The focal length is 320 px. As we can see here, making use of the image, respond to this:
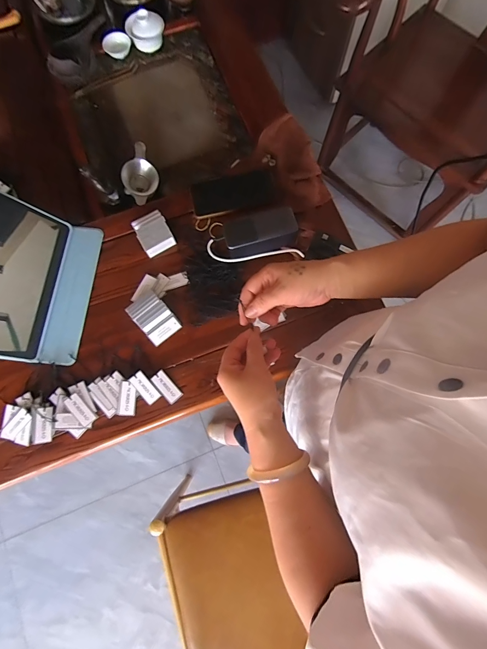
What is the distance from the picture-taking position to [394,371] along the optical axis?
0.223 meters

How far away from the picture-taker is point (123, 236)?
0.622m

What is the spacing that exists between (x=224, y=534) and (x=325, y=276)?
72.3 centimetres

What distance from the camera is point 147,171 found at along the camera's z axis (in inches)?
25.93

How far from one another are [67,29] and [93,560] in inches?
67.89

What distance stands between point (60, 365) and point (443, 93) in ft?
4.441

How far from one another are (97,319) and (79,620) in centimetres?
136.4

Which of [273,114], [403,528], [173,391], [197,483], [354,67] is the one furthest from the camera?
[197,483]

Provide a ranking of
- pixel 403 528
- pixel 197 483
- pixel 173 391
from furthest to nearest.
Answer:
pixel 197 483
pixel 173 391
pixel 403 528

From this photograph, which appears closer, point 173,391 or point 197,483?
point 173,391

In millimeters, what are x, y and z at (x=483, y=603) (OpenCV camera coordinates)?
(106, 123, 138)

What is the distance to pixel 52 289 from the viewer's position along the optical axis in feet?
1.953

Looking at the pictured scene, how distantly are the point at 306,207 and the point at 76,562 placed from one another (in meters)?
1.542

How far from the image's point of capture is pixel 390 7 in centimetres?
95.1

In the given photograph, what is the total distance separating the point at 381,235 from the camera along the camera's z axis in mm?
1372

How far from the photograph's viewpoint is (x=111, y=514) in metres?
1.229

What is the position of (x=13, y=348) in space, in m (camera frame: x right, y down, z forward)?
(-0.391, 0.040, 0.535)

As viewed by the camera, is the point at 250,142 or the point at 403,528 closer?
the point at 403,528

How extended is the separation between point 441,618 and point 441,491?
0.059m

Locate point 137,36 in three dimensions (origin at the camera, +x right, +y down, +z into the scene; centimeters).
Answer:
(-24.8, -67.4, 73.8)

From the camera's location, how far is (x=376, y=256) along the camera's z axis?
359 mm

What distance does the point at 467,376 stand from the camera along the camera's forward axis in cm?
18.4
